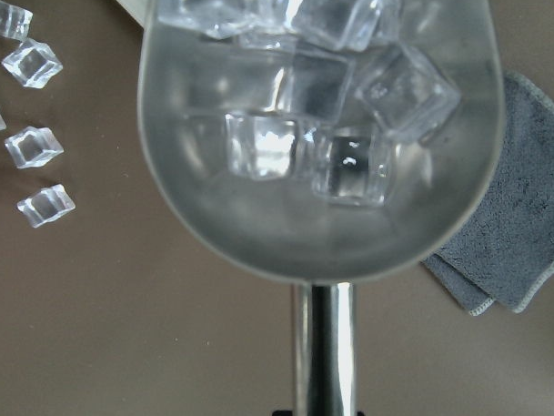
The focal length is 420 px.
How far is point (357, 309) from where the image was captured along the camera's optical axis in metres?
0.302

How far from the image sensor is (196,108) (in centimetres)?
12.5

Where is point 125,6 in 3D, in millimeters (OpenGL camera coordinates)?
(-96, 127, -266)

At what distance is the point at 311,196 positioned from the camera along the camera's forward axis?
11.8 centimetres

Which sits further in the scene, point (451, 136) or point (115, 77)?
point (115, 77)

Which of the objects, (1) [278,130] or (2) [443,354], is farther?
(2) [443,354]

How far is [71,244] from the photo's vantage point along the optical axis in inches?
11.74

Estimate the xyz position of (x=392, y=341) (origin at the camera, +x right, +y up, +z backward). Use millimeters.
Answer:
(84, -97, -306)

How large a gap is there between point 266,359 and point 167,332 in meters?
0.074

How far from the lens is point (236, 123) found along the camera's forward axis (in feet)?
0.399

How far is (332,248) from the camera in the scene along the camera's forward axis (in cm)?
11.1

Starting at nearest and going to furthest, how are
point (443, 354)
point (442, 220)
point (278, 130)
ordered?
1. point (278, 130)
2. point (442, 220)
3. point (443, 354)

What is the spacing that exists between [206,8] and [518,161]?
0.244 m

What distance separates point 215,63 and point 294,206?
49 millimetres

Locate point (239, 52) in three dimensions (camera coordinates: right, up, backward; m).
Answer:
(-0.011, 0.046, -0.123)

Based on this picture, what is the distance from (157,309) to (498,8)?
1.007 feet

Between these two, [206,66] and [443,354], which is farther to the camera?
[443,354]

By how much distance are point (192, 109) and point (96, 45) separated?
0.194 metres

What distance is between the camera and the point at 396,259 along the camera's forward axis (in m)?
0.151

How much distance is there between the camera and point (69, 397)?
0.317m

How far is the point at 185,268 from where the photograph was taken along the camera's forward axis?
299 mm

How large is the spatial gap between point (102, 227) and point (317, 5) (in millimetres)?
230

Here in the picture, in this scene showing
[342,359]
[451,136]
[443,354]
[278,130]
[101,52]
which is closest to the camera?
[342,359]
